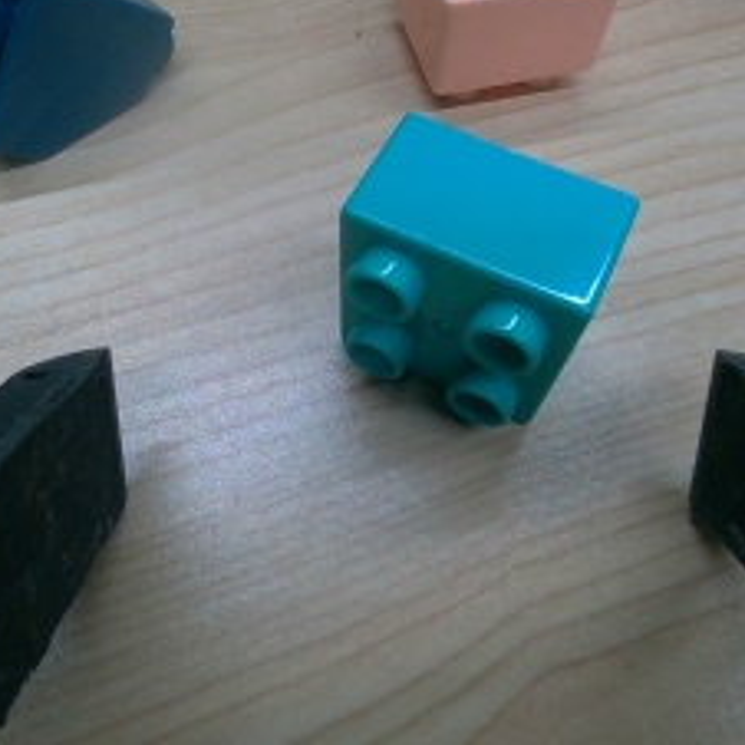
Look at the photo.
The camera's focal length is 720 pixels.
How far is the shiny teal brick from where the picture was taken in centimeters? Approximately 8.4 cm
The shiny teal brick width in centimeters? Approximately 3.1 cm
